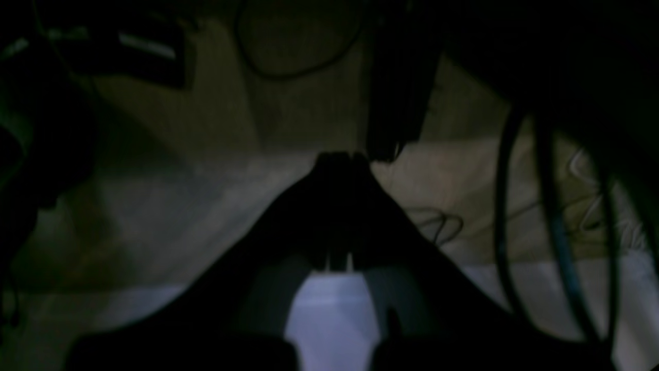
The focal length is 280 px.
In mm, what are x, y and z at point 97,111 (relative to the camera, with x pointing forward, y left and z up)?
(654, 562, 183)

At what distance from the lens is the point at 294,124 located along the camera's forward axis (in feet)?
2.32

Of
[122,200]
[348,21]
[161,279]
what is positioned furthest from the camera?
[161,279]

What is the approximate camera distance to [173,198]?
86.5 centimetres

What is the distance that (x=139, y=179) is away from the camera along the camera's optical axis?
2.645ft

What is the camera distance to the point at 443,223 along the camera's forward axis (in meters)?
1.00

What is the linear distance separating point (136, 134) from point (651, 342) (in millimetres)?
1869

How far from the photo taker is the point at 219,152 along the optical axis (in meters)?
0.75

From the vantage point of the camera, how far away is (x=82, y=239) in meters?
0.99

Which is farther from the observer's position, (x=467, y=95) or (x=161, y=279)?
(x=161, y=279)

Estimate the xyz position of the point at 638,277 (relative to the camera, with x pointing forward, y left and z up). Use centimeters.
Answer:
(112.2, -124.5, -36.5)

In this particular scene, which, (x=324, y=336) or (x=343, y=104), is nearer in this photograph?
(x=343, y=104)

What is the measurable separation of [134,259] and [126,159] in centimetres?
53.1

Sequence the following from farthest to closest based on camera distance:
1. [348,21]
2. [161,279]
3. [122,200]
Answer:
[161,279]
[122,200]
[348,21]

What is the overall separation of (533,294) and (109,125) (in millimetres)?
1620

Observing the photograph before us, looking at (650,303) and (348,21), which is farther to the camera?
(650,303)

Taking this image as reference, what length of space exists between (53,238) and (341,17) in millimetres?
1221

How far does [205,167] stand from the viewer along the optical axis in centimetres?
78.7

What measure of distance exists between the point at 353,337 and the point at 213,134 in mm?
937

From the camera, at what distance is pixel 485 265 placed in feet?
4.07

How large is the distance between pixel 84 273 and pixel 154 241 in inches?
17.02

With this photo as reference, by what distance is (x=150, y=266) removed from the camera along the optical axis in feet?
3.66

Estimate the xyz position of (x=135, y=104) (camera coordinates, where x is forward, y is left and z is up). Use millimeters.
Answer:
(647, 465, 196)
